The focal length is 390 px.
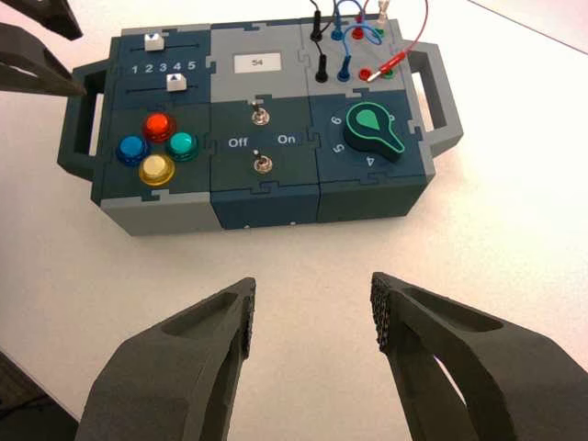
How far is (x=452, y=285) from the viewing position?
0.405 m

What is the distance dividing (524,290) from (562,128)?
0.219 meters

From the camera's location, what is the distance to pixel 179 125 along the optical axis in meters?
0.377

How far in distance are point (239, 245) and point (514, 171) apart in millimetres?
328

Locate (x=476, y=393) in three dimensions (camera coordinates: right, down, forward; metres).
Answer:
(0.037, 0.035, 0.079)

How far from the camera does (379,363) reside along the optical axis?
377 millimetres

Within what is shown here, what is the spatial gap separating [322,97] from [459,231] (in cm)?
20.7

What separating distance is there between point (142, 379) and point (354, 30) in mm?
430

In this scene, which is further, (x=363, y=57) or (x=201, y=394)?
(x=363, y=57)

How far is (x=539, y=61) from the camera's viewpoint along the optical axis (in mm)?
515

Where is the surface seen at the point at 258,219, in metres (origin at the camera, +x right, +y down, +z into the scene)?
(-0.036, -0.001, 0.395)

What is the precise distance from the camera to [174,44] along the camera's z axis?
1.360ft

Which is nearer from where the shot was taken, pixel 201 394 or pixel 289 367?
pixel 201 394

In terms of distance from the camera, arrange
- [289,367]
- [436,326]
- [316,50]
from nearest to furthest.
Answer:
[436,326] → [289,367] → [316,50]

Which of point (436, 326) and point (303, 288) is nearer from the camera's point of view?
point (436, 326)

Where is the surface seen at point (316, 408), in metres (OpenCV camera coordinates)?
(0.021, 0.175, 0.363)

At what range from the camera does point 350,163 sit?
36.1 cm

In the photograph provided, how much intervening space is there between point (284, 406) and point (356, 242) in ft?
0.587

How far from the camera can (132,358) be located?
0.077 metres

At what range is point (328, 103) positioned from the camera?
38.7 centimetres

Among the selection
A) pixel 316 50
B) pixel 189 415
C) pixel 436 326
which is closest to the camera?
pixel 189 415

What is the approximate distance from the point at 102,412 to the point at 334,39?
1.391ft

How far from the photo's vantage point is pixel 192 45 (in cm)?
41.5
